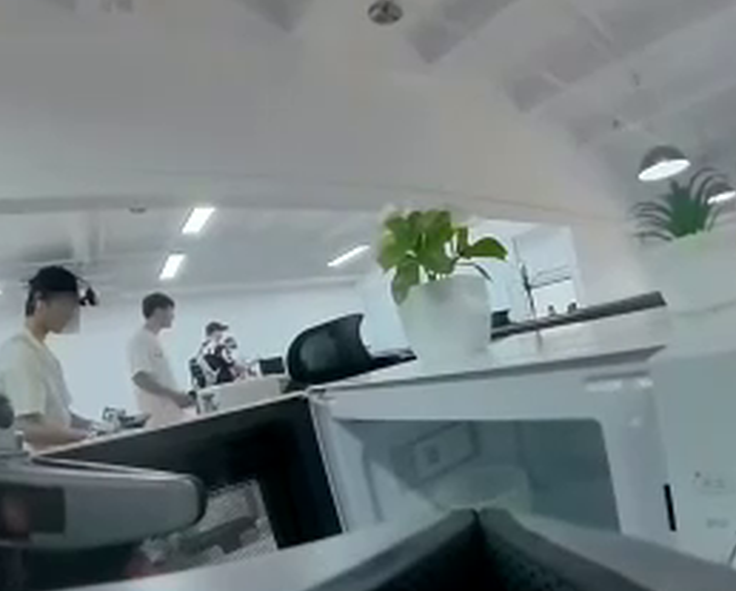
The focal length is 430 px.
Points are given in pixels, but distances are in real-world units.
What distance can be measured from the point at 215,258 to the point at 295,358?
16.417 ft

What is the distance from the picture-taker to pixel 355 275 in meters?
6.20

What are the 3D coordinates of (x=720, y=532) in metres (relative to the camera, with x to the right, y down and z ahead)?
(0.119, 0.087, 0.106)

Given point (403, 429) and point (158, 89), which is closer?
point (403, 429)

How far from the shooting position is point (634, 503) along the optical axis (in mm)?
163

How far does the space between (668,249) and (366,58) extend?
12.935ft

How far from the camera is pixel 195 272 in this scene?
19.398 ft

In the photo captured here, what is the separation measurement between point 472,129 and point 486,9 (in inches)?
49.08

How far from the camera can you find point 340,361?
1.28 m

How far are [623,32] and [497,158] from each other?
1.80 metres

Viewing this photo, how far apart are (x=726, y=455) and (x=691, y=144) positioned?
19.067 feet

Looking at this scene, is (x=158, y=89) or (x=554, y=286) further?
(x=554, y=286)

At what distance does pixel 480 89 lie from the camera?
168.11 inches

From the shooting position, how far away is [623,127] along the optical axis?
13.849 feet

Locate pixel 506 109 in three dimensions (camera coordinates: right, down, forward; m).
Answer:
(1.476, -2.122, 4.459)

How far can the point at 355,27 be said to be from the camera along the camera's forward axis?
328.7cm

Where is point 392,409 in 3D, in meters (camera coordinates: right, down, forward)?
(0.016, 0.085, 0.319)

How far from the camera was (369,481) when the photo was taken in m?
0.41

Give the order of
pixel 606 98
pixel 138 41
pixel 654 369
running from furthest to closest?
pixel 606 98 → pixel 138 41 → pixel 654 369

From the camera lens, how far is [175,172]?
9.357 feet

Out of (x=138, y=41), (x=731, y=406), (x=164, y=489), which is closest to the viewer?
(x=731, y=406)

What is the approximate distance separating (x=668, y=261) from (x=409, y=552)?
25.0cm

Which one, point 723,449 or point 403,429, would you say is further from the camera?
point 403,429
